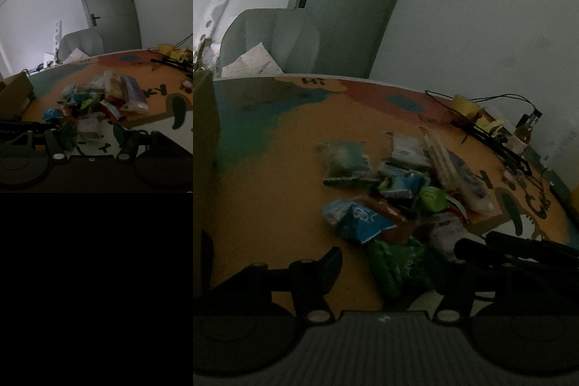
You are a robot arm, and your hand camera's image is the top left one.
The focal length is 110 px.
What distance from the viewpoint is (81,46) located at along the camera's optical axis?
1066mm

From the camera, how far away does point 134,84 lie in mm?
240

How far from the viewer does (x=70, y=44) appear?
1.06 metres

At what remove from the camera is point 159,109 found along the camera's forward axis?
0.20m

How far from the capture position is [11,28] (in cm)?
149.7

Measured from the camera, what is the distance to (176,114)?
0.18 meters

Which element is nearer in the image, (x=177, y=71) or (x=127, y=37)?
(x=177, y=71)

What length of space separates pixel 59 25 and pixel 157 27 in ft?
5.06

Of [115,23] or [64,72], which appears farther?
[115,23]

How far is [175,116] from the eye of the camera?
6.77 inches

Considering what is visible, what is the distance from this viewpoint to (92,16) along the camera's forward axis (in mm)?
1511

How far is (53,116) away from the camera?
0.20m

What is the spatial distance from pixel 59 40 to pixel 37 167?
2.04 m

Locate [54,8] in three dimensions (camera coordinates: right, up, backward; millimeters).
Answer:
(-717, 1558, -1387)

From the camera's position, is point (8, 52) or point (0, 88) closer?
point (0, 88)

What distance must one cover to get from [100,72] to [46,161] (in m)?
0.36

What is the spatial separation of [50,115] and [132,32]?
198.1 cm

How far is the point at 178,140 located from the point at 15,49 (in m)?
2.77

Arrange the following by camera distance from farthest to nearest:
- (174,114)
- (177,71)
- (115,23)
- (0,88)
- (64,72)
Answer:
(115,23)
(64,72)
(0,88)
(177,71)
(174,114)

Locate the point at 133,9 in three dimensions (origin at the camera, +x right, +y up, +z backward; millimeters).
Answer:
(643, 1471, -1384)

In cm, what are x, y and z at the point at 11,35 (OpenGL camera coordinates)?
(-182.2, 135.1, -159.2)

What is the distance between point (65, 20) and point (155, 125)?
203.5 cm

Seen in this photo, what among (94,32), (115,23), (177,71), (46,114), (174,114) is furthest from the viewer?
(115,23)
